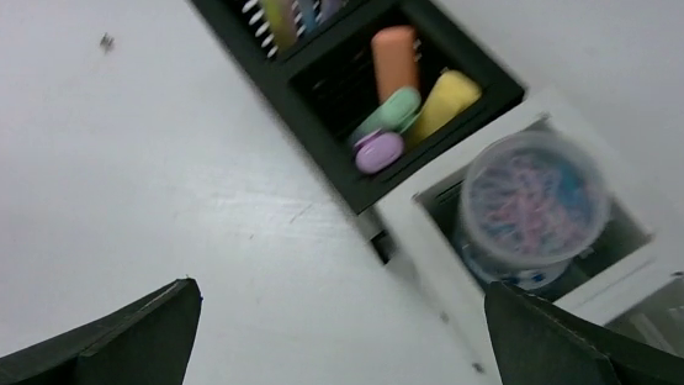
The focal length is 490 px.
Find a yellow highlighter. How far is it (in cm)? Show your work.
Pixel: (455, 91)
Opposite edges: (428, 96), (448, 123)
Apparent span = √((448 - 428)² + (123 - 96)²) = 34 px
True span ≈ 1.8 cm
Distance from the camera = focal length × true span / apparent span = 490 × 1.8 / 34 = 25.9 cm
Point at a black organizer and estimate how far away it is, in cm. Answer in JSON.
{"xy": [317, 83], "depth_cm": 28.2}
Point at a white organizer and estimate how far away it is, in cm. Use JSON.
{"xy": [652, 252], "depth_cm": 20.6}
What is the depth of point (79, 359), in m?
0.086
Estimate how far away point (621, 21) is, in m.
0.376
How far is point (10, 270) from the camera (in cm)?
41.8
